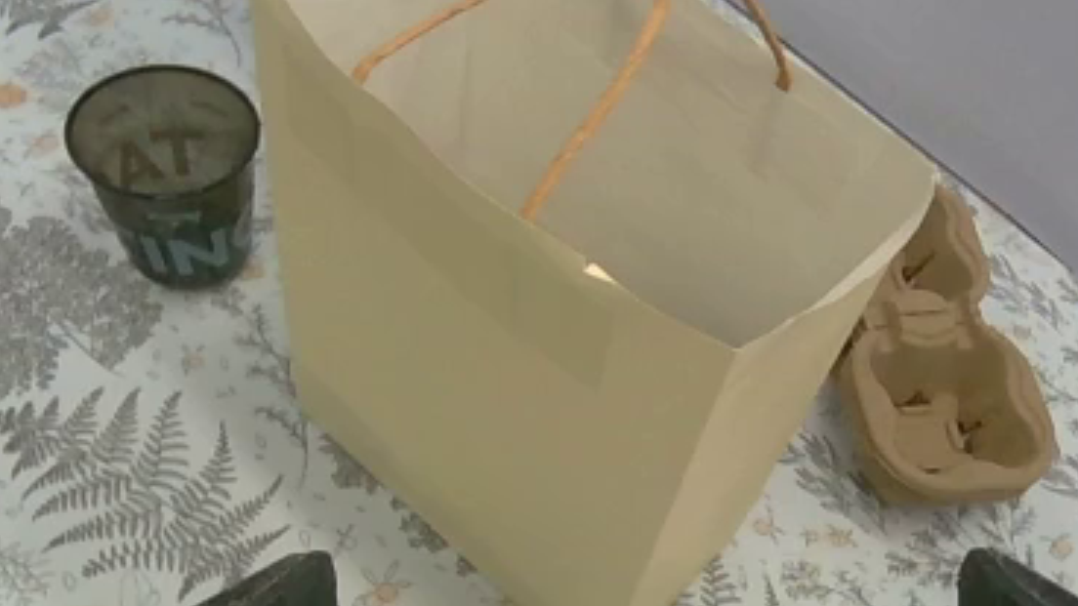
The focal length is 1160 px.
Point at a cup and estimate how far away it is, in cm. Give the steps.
Location: (162, 139)
Endpoints: (162, 65), (162, 282)
Span in pixels = 282 - 65 = 217 px
True span: about 10.9 cm
Depth = focal length * true span / span in pixels = 1160 * 10.9 / 217 = 58.3 cm
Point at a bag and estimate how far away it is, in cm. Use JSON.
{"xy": [578, 387], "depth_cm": 37.6}
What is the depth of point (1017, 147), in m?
0.76
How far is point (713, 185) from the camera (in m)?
0.45
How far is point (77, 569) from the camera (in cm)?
52.9
